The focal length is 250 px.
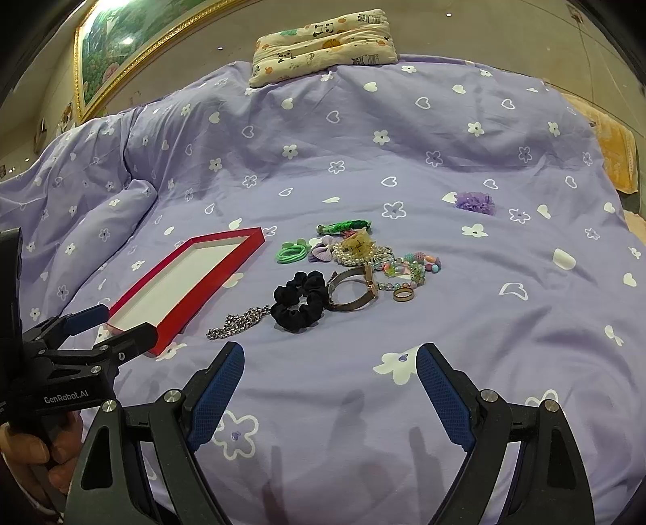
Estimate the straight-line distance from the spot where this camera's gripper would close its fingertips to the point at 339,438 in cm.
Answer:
7.3

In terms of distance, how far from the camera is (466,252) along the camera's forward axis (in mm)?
291

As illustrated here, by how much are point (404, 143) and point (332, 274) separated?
1.413 ft

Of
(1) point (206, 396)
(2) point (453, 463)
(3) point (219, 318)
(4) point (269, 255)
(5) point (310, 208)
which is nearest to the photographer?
(1) point (206, 396)

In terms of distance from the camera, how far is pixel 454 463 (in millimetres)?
108

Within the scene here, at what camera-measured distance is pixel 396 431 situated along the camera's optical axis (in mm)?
137

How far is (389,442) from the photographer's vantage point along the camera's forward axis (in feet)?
0.437

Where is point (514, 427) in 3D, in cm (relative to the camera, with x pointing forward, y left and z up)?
(5.4, -6.2, -5.0)

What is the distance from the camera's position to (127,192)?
26.28 inches

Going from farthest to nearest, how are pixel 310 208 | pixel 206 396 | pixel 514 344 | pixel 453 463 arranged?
pixel 310 208
pixel 514 344
pixel 453 463
pixel 206 396

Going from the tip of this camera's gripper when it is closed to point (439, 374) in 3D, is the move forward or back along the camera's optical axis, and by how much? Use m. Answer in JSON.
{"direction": "back", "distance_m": 0.042}

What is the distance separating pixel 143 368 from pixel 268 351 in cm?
15.7

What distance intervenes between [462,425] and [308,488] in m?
0.119

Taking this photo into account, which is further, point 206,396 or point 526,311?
point 526,311

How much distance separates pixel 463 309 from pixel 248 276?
0.287m

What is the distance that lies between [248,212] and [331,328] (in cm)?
44.4

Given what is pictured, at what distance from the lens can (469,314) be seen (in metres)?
0.205

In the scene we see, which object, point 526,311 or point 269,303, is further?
point 269,303

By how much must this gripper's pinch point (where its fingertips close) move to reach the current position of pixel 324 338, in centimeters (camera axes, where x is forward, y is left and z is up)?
(9.4, 0.5, -1.9)

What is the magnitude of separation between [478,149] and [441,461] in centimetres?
60.6

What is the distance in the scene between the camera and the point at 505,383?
0.141 m

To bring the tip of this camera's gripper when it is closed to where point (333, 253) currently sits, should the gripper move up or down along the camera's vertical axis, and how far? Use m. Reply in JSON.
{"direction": "up", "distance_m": 0.070}

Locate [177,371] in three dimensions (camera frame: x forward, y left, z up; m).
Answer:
(0.201, 0.150, -0.093)

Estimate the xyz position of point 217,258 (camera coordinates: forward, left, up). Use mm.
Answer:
(439, 212, 37)

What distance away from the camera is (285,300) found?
0.259 metres

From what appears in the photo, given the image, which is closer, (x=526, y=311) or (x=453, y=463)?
(x=453, y=463)

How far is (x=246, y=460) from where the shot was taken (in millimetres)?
137
